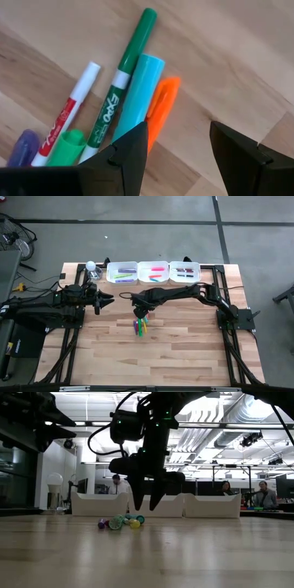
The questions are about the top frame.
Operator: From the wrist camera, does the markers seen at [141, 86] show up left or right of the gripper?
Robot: left
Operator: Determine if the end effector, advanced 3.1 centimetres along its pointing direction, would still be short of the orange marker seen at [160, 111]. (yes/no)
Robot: No
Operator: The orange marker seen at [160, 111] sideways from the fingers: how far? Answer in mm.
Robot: left by 13
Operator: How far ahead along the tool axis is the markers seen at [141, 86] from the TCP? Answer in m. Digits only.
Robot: 0.019
